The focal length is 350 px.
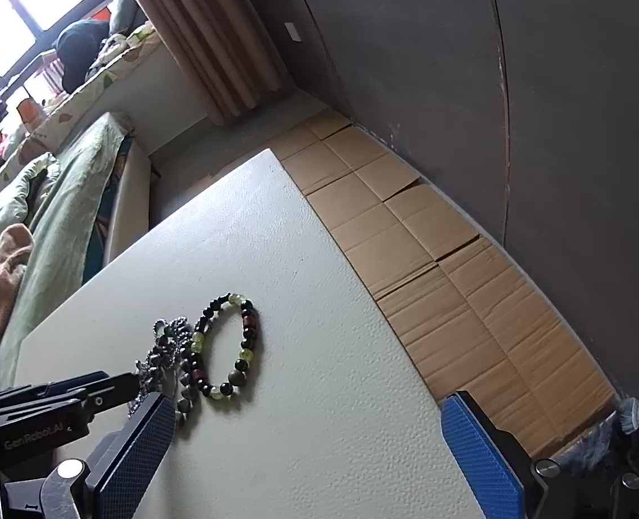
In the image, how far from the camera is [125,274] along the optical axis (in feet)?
1.051

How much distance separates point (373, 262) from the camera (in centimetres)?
78.0

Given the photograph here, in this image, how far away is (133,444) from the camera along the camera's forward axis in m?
0.073

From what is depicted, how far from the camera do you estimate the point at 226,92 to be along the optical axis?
4.749 ft

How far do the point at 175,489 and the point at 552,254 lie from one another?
2.032 ft

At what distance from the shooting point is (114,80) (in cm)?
129.7

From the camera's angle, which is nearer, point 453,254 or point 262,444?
point 262,444

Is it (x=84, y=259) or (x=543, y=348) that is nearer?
(x=543, y=348)

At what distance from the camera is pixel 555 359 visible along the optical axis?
49.4 cm

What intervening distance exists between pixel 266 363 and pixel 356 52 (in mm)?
877

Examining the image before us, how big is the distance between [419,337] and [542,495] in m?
0.603

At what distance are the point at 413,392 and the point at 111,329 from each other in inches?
10.64

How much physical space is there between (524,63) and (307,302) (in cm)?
42.5

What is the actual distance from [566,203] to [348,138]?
0.850 meters

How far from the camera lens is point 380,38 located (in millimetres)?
650

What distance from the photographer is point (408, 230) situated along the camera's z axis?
80.2cm

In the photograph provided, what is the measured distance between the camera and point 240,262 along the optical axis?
0.255 metres

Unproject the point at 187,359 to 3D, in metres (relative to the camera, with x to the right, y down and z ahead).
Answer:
(-0.087, 0.064, 0.208)

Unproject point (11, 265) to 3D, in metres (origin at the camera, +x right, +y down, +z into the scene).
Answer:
(-0.616, -0.012, 0.489)

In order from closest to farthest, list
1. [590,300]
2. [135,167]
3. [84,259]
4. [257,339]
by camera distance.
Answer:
[257,339], [590,300], [84,259], [135,167]

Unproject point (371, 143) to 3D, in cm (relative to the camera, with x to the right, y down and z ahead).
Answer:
(17.0, -38.2, 108.3)

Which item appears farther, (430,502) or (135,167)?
(135,167)

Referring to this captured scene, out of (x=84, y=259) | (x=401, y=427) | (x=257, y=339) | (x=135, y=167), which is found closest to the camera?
(x=401, y=427)
